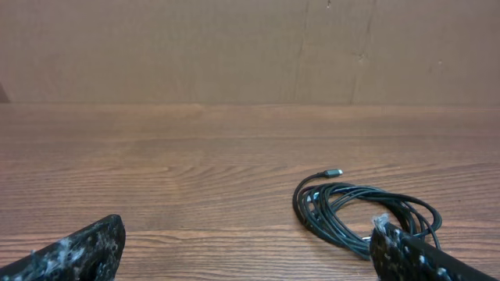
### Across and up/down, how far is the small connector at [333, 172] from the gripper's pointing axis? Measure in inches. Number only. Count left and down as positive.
[-4.9, 5.4]

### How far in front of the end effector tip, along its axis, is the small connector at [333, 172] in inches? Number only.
9.8

